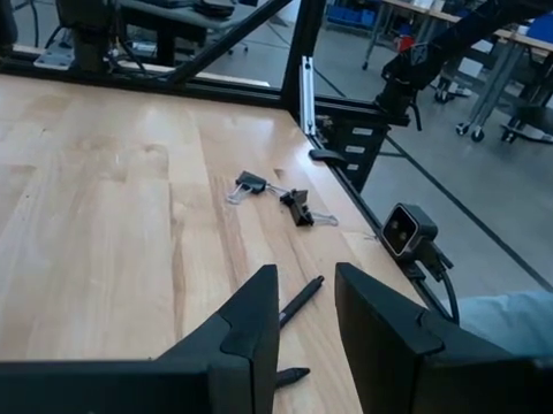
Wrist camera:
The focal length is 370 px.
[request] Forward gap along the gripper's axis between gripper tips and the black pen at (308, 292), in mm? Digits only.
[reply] 186
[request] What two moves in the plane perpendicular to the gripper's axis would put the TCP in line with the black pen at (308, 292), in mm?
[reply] 23 to the right, then 123 down
